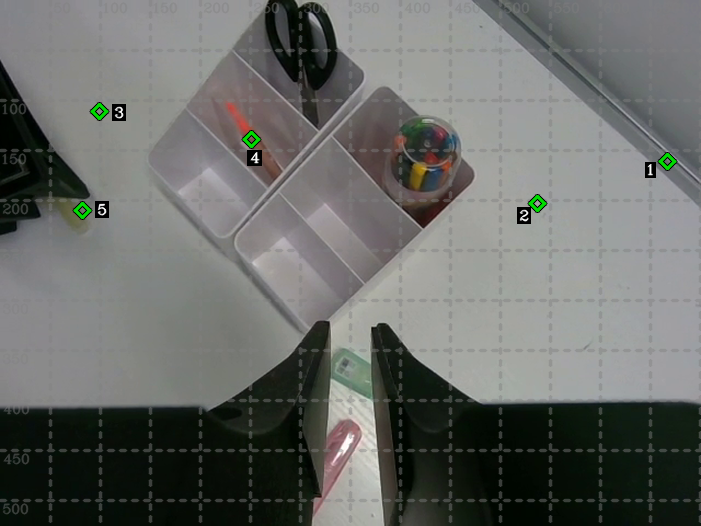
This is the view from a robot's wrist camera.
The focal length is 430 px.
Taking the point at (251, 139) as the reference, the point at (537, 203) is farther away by 0.09 metres.
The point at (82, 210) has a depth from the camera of 0.38 metres.
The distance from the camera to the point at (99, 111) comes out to 0.41 metres.
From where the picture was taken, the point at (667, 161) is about 0.48 metres away.
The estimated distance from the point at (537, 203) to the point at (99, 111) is 0.44 metres.
